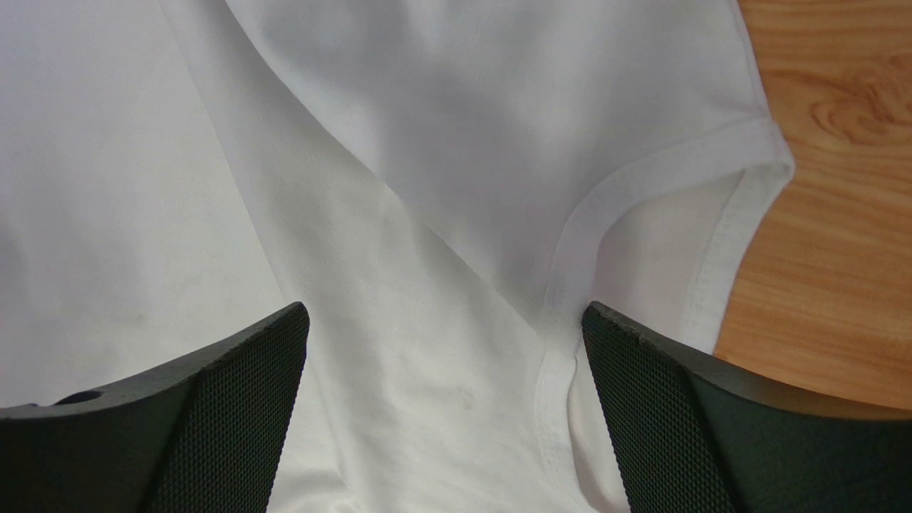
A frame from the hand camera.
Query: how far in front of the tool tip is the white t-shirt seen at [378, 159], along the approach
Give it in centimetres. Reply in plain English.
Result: The forward distance from the fingertips along the tool axis to the white t-shirt seen at [378, 159] is 5.1cm.
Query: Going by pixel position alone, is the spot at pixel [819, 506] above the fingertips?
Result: No.
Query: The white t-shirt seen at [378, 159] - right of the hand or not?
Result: no
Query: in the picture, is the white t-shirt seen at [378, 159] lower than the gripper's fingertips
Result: No.
